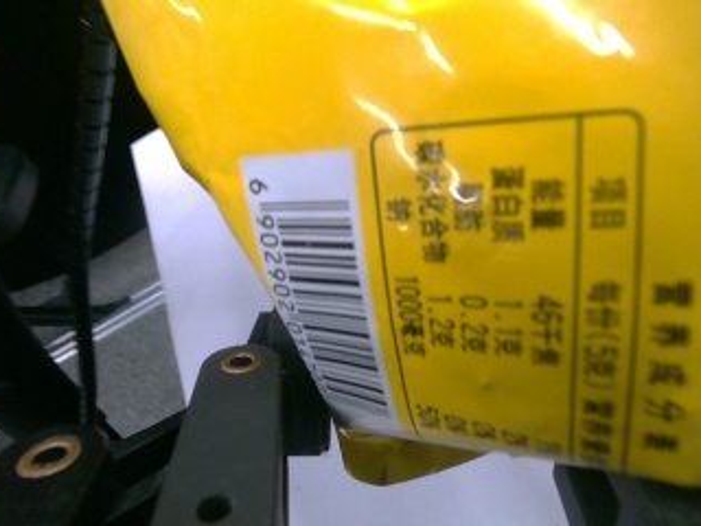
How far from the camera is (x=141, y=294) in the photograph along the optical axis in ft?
4.244

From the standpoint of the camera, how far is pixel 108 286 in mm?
1311

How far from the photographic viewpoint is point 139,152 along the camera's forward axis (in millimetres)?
386

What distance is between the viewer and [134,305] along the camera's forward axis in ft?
4.200

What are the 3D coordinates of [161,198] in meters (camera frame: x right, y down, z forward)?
(-0.133, -0.046, 0.338)

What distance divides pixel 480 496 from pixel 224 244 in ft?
0.638

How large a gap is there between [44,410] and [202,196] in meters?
0.185

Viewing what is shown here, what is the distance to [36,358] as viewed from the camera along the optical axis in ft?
1.043

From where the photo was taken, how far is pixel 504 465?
0.536 ft

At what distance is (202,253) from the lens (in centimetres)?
28.8

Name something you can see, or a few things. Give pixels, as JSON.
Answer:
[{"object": "pouch", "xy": [511, 272]}]

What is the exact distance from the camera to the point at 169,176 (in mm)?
350

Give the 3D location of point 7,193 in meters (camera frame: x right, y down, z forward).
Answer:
(-0.171, -0.035, 0.241)
